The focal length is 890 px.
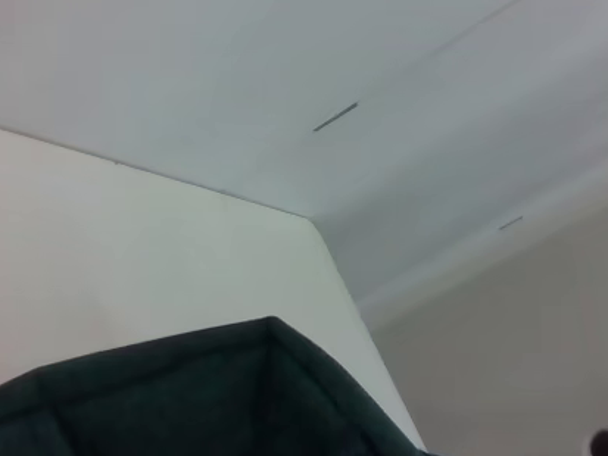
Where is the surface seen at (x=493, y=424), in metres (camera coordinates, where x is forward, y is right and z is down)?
(1.494, 0.313, 0.326)

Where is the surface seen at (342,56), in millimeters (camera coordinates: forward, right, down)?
(629, 27, -120)

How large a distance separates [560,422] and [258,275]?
2.832 ft

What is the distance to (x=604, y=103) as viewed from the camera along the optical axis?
37.85 inches

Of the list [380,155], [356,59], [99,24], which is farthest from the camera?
[380,155]

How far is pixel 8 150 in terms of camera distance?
53.6 cm

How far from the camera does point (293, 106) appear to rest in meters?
0.675

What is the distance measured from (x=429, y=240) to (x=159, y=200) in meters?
0.610

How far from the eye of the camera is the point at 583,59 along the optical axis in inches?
32.17

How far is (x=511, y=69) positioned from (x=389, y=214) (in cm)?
30.0

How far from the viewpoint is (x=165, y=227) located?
665 mm

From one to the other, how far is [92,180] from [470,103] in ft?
1.198

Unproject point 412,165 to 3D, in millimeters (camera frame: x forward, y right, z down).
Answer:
(915, 111, -64)

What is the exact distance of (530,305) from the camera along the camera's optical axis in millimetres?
1475

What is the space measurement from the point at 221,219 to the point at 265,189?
7.5cm

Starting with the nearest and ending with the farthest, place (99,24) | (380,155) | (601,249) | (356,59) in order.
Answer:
1. (99,24)
2. (356,59)
3. (380,155)
4. (601,249)

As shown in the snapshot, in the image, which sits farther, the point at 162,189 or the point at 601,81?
the point at 601,81

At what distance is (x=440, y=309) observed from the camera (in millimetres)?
1527

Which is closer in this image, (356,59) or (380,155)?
(356,59)

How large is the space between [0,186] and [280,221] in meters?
0.402

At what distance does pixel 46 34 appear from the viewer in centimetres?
47.2

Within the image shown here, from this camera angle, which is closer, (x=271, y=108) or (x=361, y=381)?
(x=271, y=108)

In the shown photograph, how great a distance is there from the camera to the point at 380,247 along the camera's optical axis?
1158mm
